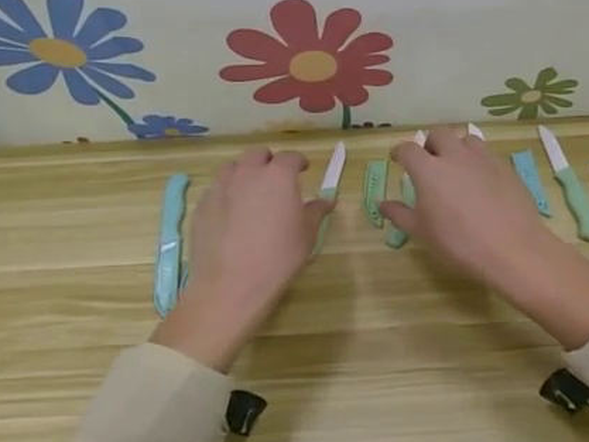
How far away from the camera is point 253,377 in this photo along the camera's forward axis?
551 mm

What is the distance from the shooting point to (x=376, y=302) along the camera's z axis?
0.571 metres

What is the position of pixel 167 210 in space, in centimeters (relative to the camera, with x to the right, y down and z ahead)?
(-11.0, -1.2, 64.1)

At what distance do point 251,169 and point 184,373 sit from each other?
0.158 m

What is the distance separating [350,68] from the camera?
0.602 m

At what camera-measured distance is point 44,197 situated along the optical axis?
696 mm

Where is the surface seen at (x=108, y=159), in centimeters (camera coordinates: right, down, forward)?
(-18.2, -6.9, 72.2)

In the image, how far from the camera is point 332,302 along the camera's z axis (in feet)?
1.902

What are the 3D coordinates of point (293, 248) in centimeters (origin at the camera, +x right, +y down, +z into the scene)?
(0.0, 2.0, 46.3)

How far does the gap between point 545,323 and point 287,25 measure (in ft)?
1.061

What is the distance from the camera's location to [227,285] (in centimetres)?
43.7

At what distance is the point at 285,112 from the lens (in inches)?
26.26

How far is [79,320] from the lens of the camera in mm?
599

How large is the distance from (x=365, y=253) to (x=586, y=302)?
230 mm

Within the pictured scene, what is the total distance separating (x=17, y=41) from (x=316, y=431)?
0.413 m

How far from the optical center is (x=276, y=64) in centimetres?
59.4

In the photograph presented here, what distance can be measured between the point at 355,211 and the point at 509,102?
0.630ft
